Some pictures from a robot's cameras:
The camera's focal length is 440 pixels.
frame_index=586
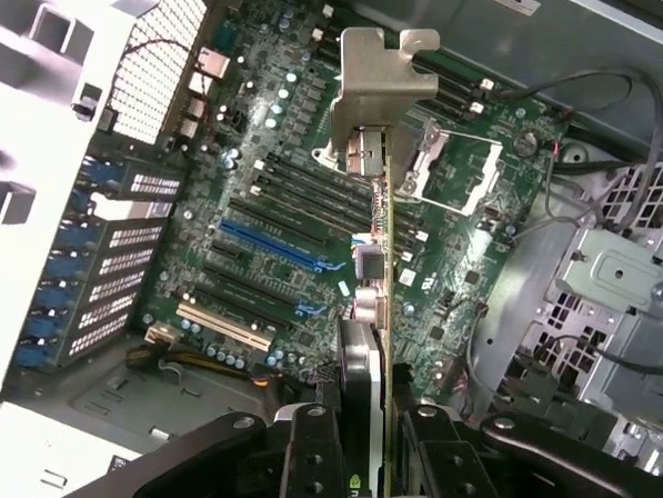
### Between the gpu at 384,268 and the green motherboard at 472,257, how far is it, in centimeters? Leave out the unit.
26.6

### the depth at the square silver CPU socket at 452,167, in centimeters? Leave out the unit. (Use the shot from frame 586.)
37.8

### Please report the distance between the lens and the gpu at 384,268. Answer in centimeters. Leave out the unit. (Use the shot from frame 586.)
14.2

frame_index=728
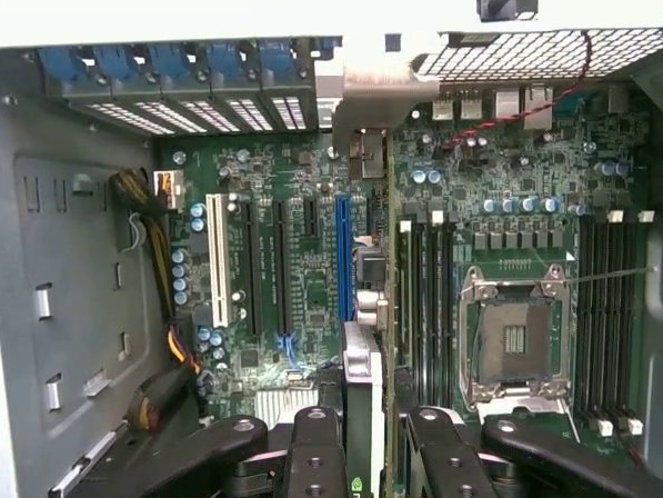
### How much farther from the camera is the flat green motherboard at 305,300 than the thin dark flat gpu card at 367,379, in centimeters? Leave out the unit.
16.9

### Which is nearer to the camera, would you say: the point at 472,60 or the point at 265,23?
point at 265,23

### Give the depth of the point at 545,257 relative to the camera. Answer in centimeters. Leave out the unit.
29.3

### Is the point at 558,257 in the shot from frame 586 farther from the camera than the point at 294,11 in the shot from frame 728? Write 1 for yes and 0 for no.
1

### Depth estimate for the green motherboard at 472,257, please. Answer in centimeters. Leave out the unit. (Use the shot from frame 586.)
38.5

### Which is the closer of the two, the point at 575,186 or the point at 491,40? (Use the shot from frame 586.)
point at 491,40

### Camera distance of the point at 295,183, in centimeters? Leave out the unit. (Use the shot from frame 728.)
28.9

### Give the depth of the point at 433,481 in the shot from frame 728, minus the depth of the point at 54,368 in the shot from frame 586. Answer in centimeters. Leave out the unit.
-20.9

